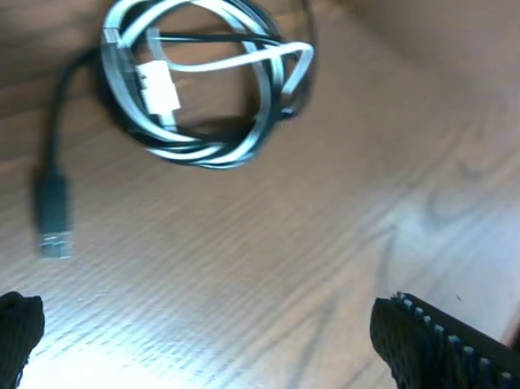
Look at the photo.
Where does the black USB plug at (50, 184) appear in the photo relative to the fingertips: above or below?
above
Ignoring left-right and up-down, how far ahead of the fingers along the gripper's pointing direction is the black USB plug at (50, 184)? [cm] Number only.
9.0
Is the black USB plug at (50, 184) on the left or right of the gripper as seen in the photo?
left
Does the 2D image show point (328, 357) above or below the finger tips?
below
